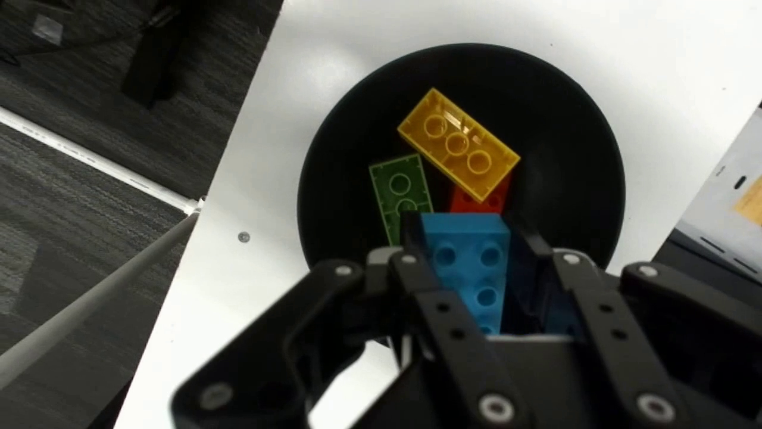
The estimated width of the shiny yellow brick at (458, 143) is 3.2 cm.
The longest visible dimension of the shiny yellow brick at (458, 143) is 6.2 cm.
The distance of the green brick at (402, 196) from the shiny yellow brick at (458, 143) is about 4.9 cm.
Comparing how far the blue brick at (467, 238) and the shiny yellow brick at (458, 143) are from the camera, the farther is the shiny yellow brick.
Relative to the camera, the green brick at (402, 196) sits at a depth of 26.7 cm.
